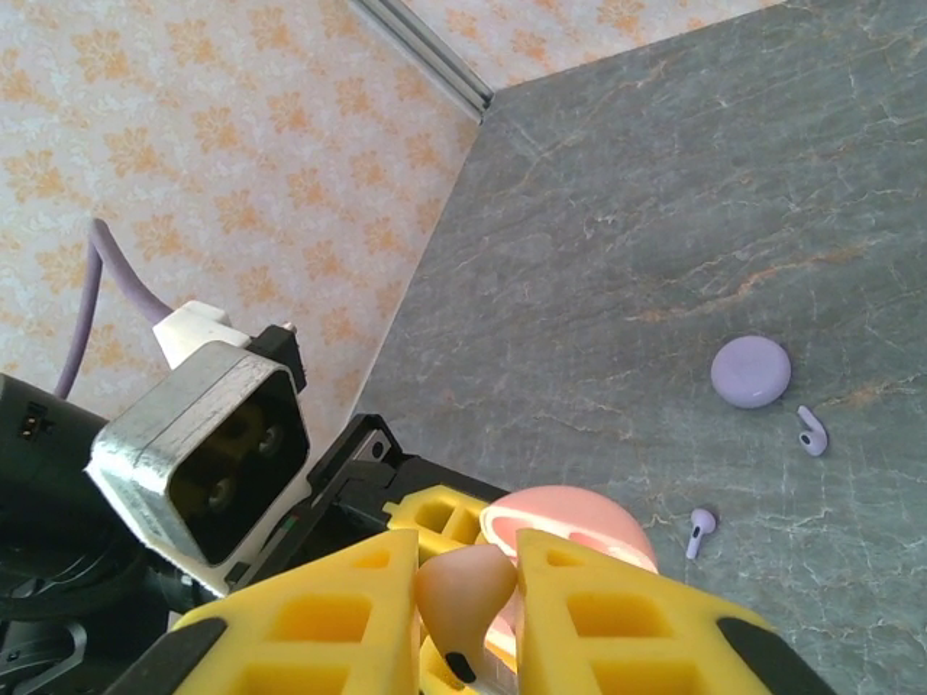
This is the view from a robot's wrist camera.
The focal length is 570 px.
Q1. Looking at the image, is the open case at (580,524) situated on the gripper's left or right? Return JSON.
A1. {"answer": "right"}

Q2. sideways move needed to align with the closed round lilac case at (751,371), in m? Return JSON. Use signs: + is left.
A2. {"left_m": -0.18}

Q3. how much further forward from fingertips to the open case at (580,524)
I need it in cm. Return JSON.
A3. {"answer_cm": 3}

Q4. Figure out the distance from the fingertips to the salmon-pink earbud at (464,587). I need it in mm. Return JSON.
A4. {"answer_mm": 11}

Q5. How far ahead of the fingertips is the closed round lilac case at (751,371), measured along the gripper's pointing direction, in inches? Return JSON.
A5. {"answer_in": 10}

